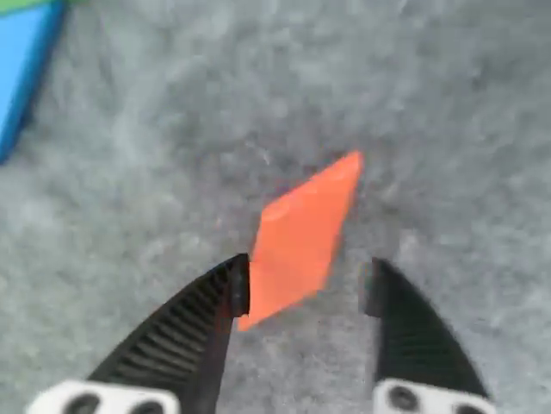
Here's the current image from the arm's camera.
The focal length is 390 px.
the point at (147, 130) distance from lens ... 12.5 cm.
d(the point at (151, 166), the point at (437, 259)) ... 10.7 cm.
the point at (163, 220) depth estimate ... 13.6 cm.
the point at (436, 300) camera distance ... 15.2 cm.
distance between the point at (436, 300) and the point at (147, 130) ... 12.3 cm.
